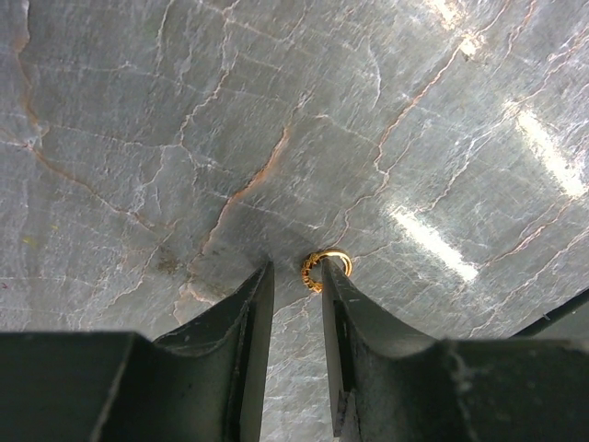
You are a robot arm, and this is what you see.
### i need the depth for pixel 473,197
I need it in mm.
Around 146 mm.

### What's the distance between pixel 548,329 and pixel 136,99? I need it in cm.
Just about 24 cm.

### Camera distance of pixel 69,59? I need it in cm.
I'd estimate 10 cm.

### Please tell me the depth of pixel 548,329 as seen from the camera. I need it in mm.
208 mm, roughly.

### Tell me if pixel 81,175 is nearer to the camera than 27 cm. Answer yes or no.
yes

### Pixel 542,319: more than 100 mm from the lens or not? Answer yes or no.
yes

